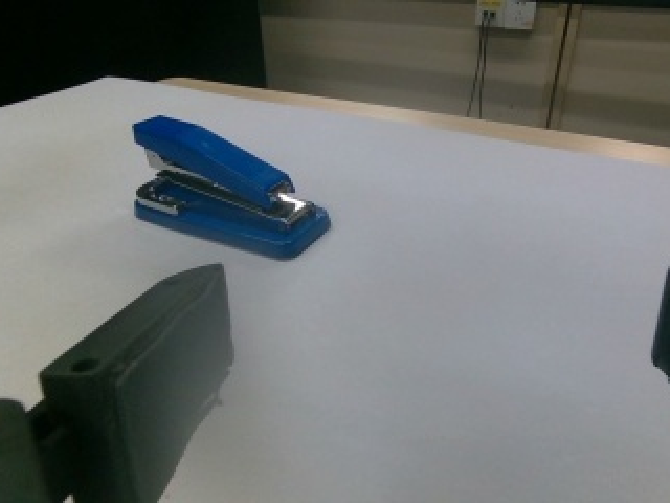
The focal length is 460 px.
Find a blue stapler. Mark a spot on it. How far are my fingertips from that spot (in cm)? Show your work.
Where the fingertips would meet: pixel (435, 277), depth: about 11.2 cm
Blue stapler: pixel (216, 195), depth: about 28.2 cm
Forward = object depth - fingertip depth = 28.2 - 11.2 = 17.0 cm
Right of the fingertips: about -12.2 cm
Down from the fingertips: about -4.0 cm
Total distance = sqrt(forward^2 + right^2 + down^2) = sqrt(17.0^2 + (-12.2)^2 + (-4.0)^2) = 21.3 cm
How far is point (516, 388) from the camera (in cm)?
19.0
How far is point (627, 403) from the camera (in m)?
0.183
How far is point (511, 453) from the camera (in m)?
0.166
